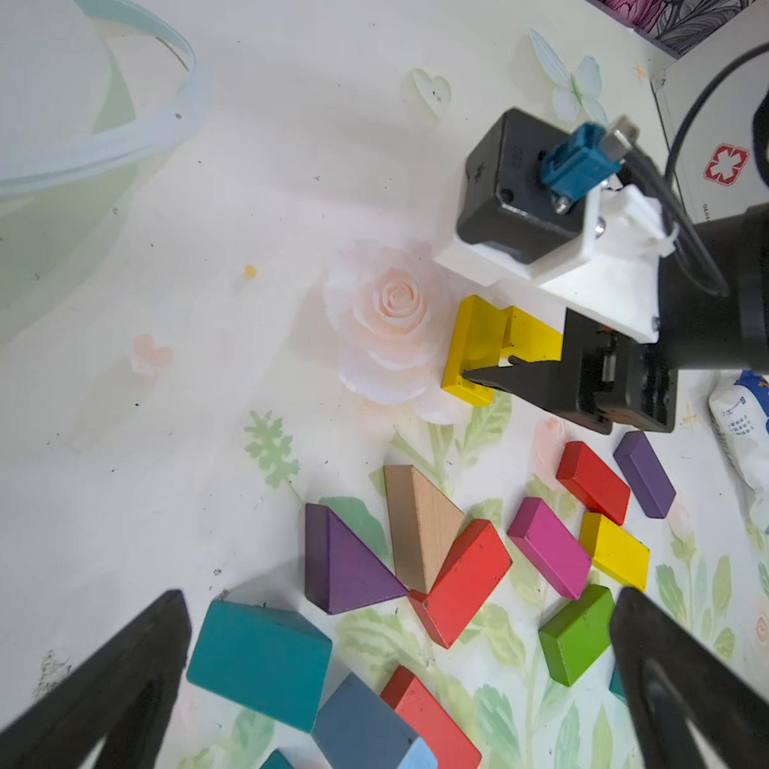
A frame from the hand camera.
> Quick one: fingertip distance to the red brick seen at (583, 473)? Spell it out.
Twenty-four centimetres
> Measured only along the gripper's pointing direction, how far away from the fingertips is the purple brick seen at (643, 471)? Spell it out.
Twenty-one centimetres
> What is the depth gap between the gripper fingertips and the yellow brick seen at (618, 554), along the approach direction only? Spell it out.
Sixteen centimetres
